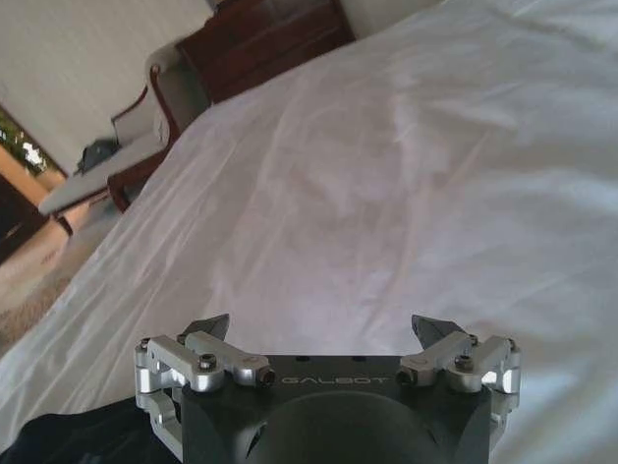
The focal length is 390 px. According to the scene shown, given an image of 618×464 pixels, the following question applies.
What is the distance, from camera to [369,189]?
20.13 inches

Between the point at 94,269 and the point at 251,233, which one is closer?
the point at 251,233

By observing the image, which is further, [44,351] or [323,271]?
[44,351]

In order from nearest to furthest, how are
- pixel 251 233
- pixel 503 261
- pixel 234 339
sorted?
1. pixel 503 261
2. pixel 234 339
3. pixel 251 233

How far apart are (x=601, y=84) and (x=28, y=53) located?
4174mm

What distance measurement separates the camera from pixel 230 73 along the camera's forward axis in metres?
2.747

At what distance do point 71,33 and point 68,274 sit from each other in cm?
199.6

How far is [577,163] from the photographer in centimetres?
36.7

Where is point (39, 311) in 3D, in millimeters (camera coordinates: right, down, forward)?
(-1774, 522, 2479)

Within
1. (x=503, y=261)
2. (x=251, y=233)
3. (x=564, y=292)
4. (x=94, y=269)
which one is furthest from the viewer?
(x=94, y=269)

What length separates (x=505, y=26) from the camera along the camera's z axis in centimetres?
72.9

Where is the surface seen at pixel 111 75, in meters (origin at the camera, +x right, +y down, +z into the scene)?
(-1.722, -1.368, 3.304)

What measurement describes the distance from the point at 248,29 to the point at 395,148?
7.945ft

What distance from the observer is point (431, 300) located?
33.9 centimetres

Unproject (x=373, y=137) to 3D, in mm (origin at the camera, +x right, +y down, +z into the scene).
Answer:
(104, -152, 619)

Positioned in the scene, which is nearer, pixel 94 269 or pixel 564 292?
pixel 564 292

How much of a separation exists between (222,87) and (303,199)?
254.0cm

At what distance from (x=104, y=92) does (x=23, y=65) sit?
0.717m

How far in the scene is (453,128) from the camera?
1.665ft

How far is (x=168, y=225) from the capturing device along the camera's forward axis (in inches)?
29.44

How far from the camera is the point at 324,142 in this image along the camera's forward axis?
0.696 meters

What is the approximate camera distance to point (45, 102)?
3516mm

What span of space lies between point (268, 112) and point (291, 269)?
659 mm
